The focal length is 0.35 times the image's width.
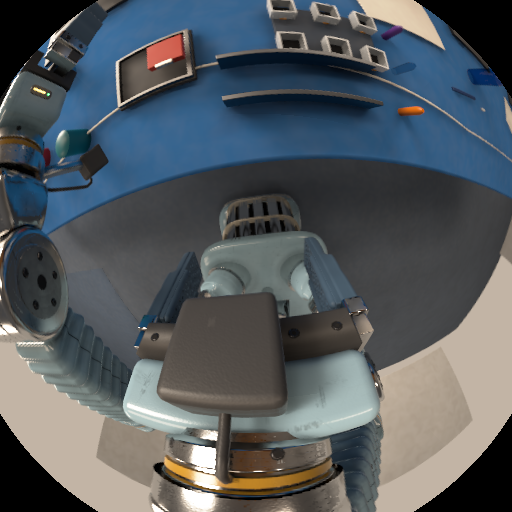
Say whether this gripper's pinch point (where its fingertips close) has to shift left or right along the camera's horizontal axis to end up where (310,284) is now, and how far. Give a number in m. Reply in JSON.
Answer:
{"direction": "right", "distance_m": 0.047}

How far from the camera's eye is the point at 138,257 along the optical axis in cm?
125.0

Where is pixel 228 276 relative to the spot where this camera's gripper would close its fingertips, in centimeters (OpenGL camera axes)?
(-9.0, -6.9, -46.1)

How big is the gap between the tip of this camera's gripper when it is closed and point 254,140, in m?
0.220

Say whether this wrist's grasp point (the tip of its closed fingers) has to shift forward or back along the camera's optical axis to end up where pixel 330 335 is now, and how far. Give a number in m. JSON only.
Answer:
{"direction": "back", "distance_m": 0.098}

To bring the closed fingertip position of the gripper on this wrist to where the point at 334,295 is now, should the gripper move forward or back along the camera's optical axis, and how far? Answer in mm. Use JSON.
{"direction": "back", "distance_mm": 68}

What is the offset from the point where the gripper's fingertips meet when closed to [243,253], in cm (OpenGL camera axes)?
(-4.0, 1.1, -49.1)

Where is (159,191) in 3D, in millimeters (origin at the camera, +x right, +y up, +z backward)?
(-612, 409, -988)

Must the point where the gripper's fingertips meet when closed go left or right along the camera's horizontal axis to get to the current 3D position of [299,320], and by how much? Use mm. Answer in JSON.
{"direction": "right", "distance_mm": 23}

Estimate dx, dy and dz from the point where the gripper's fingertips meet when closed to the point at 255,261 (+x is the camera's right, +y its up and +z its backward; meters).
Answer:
(0.003, -0.019, -0.508)

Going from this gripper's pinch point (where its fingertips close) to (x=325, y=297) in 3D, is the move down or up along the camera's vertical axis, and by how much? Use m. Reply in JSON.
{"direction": "down", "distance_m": 0.022}

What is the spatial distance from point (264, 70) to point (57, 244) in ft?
7.977

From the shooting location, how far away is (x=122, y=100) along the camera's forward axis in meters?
0.177

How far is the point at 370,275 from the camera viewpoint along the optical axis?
4.554 feet

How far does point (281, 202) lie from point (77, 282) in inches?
95.63

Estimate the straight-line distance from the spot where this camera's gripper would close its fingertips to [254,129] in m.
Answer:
0.230

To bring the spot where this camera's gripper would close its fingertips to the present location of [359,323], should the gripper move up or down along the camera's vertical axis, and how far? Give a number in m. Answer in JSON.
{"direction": "down", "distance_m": 0.030}

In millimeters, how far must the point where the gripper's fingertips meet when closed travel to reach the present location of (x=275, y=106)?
260

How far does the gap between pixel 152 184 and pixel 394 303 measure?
237.5 centimetres

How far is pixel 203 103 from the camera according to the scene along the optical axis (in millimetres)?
219
